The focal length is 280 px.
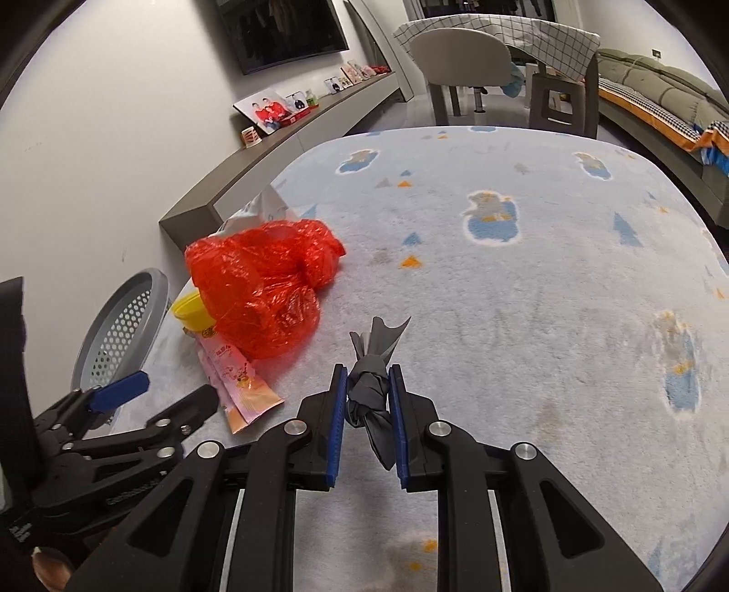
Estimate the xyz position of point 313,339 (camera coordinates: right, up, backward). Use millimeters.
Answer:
(-38, -21, -200)

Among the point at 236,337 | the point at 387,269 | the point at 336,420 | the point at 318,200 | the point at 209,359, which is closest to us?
the point at 336,420

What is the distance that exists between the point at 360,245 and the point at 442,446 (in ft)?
0.683

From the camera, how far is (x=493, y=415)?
0.136 meters

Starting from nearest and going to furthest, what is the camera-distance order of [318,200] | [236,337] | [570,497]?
1. [570,497]
2. [236,337]
3. [318,200]

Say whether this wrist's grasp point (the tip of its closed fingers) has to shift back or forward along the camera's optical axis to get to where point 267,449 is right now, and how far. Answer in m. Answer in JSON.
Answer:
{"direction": "back", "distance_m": 0.064}

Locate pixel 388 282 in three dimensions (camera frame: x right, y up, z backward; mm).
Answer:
(17, 22, -215)

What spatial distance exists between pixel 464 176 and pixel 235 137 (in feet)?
3.892

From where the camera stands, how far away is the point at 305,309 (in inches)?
7.37

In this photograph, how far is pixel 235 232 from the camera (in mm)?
209

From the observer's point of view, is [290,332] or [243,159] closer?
[290,332]

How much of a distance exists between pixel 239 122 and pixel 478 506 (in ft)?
4.768

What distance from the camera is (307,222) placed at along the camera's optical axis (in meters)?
0.206

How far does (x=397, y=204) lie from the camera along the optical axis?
0.914 ft

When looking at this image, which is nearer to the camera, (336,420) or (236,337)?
(336,420)

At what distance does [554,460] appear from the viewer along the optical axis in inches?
4.26

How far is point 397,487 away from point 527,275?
169 mm

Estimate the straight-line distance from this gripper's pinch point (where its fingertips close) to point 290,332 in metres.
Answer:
0.074

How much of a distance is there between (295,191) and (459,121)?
195.2cm

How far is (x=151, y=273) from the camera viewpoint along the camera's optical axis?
31.7cm

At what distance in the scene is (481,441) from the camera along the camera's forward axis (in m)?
0.129

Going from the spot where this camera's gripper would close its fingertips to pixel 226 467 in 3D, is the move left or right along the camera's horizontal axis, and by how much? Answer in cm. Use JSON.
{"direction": "left", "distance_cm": 4.0}

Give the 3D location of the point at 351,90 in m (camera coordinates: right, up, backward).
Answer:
(-0.101, 1.462, -1.437)

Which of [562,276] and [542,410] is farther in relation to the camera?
[562,276]

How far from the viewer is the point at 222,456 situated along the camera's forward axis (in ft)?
0.200

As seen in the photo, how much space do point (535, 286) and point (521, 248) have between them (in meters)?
0.042

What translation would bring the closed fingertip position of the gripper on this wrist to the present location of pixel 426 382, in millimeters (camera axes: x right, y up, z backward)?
(35, -6, -30)
